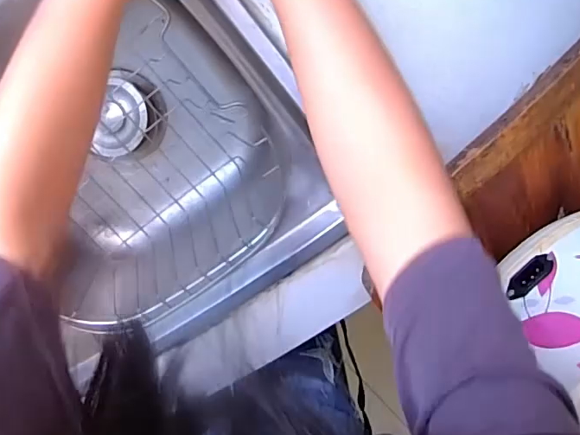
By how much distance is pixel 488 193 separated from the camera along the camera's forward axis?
0.41m

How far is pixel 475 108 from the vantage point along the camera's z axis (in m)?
0.44

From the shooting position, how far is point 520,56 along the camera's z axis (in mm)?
426

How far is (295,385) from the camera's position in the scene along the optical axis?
1.858 feet

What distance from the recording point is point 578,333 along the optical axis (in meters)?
0.31

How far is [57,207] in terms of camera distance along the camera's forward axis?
24.6cm

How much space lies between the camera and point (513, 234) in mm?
436

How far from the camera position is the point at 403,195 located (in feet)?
0.88
